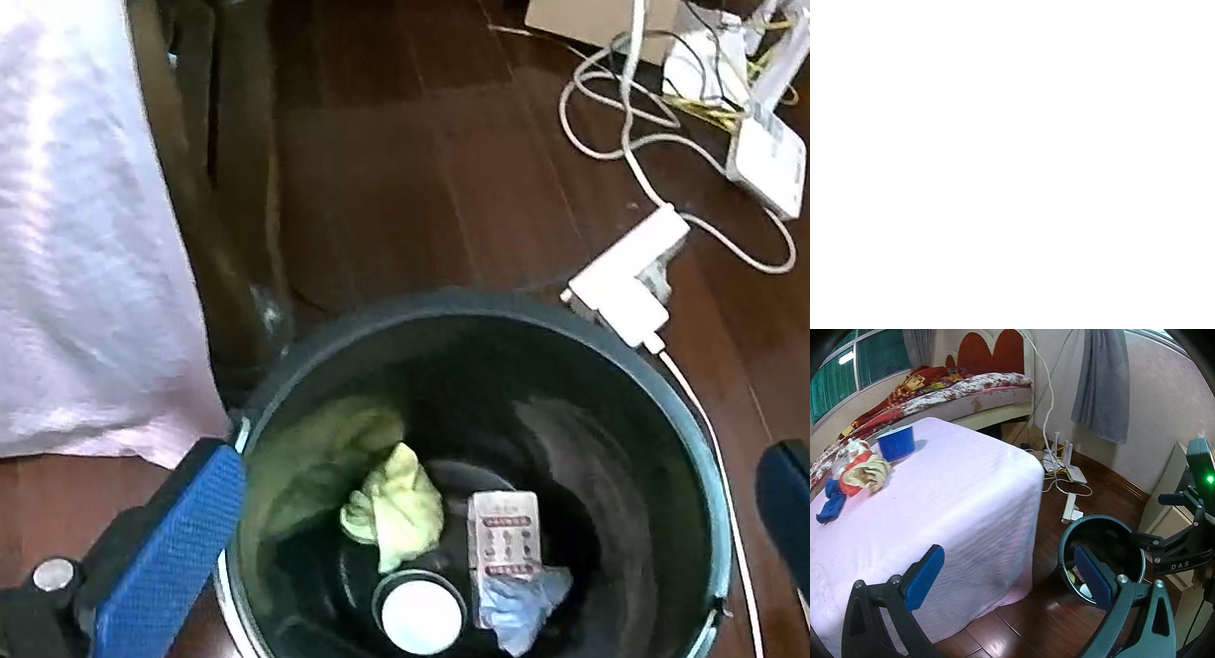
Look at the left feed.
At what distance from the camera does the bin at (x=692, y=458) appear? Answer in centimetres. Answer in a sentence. Looking through the camera, the bin at (x=692, y=458) is about 27.2 centimetres away.
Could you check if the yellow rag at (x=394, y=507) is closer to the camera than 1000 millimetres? yes
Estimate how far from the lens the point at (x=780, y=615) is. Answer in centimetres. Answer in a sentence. The range from the camera to the point at (x=780, y=615) is 44.9 centimetres.
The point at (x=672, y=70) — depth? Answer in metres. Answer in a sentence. From the lens, the point at (x=672, y=70) is about 0.694 metres away.
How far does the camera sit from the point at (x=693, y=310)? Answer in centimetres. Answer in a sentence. Along the camera's viewing axis, the point at (x=693, y=310) is 57.8 centimetres out.
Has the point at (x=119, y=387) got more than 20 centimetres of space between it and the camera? yes
